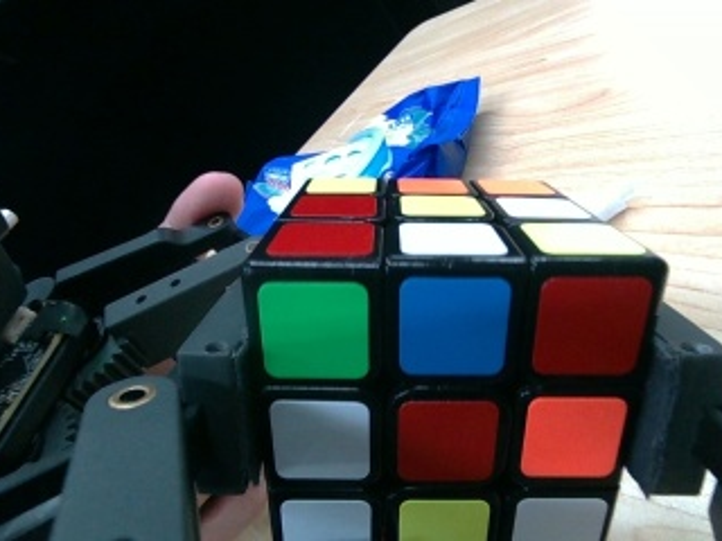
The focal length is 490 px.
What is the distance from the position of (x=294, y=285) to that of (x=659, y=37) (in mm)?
327

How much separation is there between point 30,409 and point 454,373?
4.05 inches

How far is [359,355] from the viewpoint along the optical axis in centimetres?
7.0

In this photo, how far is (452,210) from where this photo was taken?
0.278 ft

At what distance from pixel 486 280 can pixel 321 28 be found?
135.2 cm

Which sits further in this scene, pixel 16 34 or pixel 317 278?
pixel 16 34

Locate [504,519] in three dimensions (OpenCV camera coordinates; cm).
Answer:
(2.4, 4.1, 8.0)

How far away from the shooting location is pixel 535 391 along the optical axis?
0.235 ft

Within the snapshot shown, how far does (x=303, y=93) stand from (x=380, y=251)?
1.271 meters

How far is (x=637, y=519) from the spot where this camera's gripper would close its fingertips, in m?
0.093

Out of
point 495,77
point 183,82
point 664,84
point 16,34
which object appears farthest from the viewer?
point 183,82

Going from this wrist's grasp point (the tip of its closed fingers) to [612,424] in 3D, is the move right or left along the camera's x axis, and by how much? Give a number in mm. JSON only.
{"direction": "right", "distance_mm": 24}

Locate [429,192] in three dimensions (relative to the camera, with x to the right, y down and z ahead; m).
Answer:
(0.014, -0.016, 0.097)

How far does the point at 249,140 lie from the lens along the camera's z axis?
1182 mm

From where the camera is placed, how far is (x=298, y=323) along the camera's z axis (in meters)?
0.069

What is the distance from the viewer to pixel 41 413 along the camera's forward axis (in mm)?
120

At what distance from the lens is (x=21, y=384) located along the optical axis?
4.75 inches

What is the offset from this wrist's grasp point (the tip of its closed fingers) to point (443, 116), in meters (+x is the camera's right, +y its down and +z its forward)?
(0.043, -0.114, 0.228)

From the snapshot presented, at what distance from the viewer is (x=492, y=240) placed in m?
0.071

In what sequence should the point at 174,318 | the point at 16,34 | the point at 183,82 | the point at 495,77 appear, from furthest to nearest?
the point at 183,82 → the point at 16,34 → the point at 495,77 → the point at 174,318

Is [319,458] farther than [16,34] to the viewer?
No

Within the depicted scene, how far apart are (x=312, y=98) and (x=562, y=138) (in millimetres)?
1077

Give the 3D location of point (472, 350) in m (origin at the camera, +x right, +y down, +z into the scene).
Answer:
(0.016, 0.011, 0.069)

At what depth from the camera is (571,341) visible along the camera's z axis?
69 millimetres

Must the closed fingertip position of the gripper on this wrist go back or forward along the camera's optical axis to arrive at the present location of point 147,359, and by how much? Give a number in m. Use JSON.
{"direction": "forward", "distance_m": 0.022}

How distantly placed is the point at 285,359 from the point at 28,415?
83 millimetres

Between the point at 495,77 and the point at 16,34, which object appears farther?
the point at 16,34
